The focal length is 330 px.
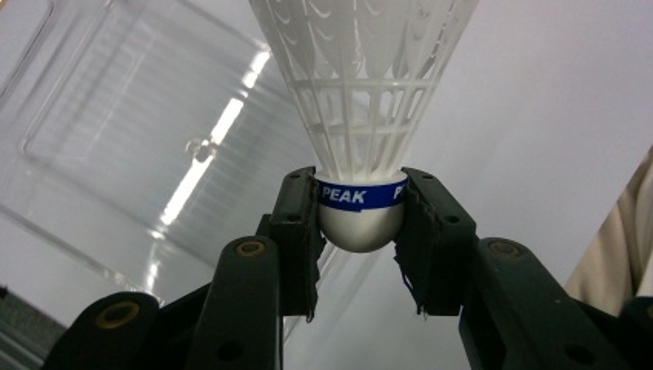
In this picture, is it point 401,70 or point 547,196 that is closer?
point 401,70

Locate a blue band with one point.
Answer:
(359, 205)

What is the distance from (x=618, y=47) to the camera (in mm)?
260

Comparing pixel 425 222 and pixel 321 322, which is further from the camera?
pixel 321 322

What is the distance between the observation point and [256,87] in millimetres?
259

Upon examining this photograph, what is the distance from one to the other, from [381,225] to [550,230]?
0.23m

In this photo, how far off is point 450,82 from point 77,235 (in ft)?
1.03

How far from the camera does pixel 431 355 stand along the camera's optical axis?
0.26 metres

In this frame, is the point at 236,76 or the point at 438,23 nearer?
the point at 438,23

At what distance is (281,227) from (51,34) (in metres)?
0.30

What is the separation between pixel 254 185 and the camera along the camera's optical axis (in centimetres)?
25.9

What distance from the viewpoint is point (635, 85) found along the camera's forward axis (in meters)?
0.26

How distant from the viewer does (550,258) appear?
0.26 meters

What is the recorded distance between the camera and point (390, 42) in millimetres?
71

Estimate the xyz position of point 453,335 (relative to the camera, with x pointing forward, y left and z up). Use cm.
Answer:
(25.8, -10.0, -11.7)

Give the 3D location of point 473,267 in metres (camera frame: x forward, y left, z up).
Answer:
(0.072, -0.032, -0.018)

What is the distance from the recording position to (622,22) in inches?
10.25

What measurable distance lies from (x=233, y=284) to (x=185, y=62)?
24.6 cm
